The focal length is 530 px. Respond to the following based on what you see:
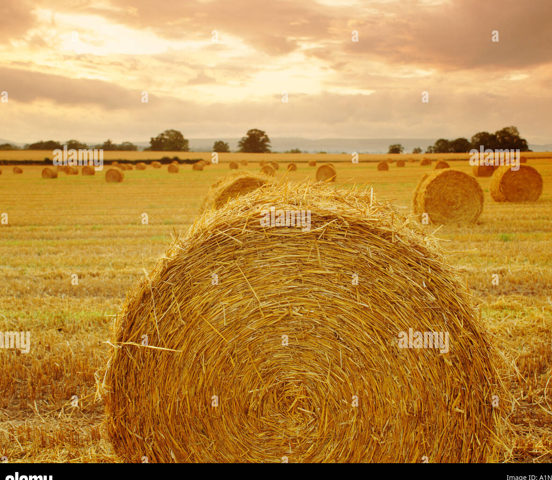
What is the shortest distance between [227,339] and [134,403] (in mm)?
841

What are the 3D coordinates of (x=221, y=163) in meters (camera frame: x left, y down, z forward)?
(5.52, -7.74, 53.90)

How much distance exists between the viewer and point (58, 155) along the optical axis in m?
44.5

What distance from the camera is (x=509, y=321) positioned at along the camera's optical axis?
22.3ft

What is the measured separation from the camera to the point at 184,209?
62.1 ft

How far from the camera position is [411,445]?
146 inches

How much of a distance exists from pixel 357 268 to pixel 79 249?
32.0 feet

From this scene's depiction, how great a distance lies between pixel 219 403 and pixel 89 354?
2836 mm

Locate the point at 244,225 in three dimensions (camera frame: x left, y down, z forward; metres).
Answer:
(0.22, -0.10, 3.70)

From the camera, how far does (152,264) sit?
1015cm

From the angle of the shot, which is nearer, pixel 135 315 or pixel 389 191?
pixel 135 315

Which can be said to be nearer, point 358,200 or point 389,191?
point 358,200

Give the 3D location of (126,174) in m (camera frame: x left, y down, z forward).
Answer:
(11.38, -4.98, 40.50)

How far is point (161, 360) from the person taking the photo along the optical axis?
3843mm

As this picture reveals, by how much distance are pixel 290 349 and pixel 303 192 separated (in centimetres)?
116

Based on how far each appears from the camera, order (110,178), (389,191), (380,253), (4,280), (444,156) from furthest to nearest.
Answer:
(444,156)
(110,178)
(389,191)
(4,280)
(380,253)

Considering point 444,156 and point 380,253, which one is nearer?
point 380,253

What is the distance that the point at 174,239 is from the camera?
4.06m

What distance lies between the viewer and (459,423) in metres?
3.69

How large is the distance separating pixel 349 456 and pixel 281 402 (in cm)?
61

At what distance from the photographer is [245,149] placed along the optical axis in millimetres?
58115

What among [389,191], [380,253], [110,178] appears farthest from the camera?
[110,178]

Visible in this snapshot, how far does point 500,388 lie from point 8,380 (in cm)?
474
